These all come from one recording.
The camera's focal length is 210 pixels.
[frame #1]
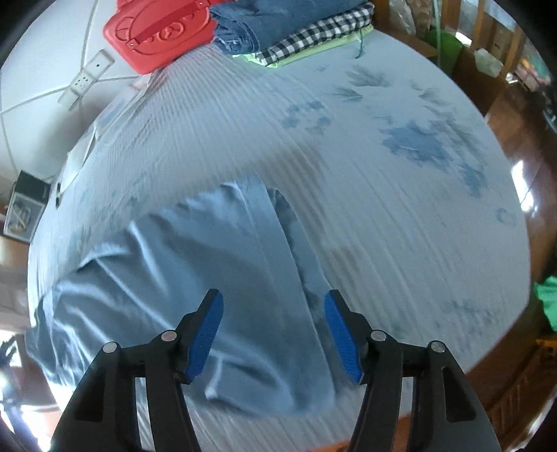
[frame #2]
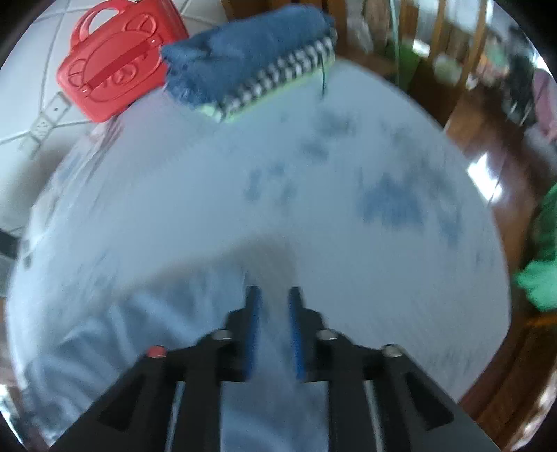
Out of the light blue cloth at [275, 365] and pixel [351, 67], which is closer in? the light blue cloth at [275, 365]
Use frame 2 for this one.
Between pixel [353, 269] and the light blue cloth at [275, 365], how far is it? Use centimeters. ~10.6 centimeters
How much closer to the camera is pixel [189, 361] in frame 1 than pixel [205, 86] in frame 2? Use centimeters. 12.4 centimeters
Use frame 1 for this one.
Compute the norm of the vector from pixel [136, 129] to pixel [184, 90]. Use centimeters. ~11.3 centimeters
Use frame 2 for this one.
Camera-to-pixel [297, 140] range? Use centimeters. ~22.6 centimeters
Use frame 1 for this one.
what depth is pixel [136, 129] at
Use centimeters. ~29.9 centimeters
